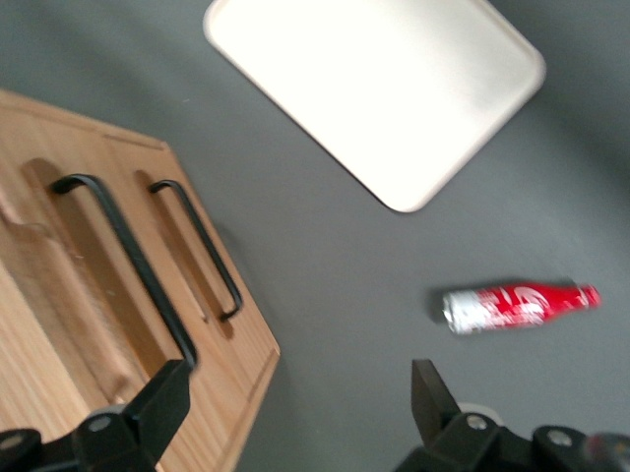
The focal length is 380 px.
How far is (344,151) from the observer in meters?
0.51

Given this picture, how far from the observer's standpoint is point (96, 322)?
9.69 inches

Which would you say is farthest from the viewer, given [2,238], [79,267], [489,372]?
[489,372]

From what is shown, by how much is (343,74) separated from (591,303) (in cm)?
44.7

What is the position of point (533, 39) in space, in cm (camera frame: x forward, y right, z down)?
(47.8, 27.2, -25.1)

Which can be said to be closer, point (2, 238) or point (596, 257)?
point (2, 238)

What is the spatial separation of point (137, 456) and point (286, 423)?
1.767 ft

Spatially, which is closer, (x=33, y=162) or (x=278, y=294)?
(x=33, y=162)

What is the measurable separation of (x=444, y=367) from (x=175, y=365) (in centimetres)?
48.2

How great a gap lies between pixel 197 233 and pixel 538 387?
0.51 metres

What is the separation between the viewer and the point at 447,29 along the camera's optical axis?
18.98 inches

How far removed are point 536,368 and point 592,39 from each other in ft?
1.44

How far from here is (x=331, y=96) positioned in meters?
0.50

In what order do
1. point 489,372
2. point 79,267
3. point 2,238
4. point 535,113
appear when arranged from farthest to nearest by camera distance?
point 489,372 > point 535,113 > point 79,267 > point 2,238

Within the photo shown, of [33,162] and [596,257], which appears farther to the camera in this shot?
[596,257]

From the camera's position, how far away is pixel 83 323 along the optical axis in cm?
23.8

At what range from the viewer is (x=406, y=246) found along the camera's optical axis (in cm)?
51.9

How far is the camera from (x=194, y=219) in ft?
1.42

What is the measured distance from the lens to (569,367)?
1.716ft

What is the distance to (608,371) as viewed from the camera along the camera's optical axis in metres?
0.52

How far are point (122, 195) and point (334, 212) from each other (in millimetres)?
267

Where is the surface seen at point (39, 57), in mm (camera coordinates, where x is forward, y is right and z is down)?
(520, -387, -248)

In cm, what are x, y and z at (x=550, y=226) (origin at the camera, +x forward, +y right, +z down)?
(50.3, 30.9, -1.3)
